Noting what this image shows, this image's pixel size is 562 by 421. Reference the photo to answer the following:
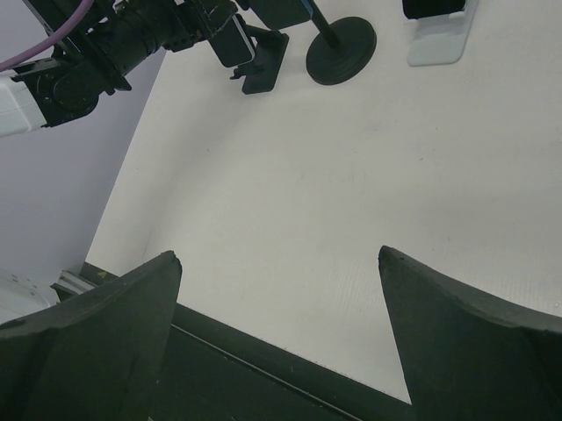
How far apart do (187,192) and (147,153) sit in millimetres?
204

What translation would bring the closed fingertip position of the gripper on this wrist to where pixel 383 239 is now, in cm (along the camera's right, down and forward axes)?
(11.8, 1.1, 24.5)

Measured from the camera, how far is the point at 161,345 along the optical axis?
0.411ft

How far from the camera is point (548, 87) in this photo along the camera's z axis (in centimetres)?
34.8

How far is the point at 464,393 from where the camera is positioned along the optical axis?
0.264 ft

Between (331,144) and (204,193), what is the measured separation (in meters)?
0.25

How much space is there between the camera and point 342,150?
465 mm

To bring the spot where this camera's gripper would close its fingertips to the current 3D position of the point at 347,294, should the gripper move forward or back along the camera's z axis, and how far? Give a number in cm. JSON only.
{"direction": "forward", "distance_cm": 24.8}

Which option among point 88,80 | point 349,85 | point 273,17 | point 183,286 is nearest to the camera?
point 88,80

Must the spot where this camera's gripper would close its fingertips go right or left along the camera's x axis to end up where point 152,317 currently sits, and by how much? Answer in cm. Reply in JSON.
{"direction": "left", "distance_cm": 4.3}

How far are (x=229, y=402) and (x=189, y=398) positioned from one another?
0.07 m

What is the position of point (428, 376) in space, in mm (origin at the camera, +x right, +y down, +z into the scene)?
(43, 47, 99)

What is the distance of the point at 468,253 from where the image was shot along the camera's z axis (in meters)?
0.34

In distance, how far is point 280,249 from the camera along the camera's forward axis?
1.544ft

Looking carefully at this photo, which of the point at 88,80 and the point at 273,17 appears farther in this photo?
the point at 273,17

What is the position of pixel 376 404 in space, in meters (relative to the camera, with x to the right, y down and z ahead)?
(0.095, 0.192, 0.343)

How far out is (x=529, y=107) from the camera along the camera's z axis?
1.154 feet

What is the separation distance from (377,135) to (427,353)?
380mm

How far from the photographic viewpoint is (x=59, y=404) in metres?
0.07

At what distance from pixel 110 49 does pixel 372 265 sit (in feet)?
1.27

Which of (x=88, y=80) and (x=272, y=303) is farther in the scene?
(x=272, y=303)

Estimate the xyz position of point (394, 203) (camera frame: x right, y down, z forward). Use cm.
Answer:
(13.2, -1.4, 40.1)

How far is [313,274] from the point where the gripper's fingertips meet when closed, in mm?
289

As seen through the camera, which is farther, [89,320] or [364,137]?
[364,137]

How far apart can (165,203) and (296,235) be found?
314 millimetres

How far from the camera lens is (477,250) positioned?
33.8cm

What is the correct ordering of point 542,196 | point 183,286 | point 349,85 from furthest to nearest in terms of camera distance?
point 183,286, point 349,85, point 542,196
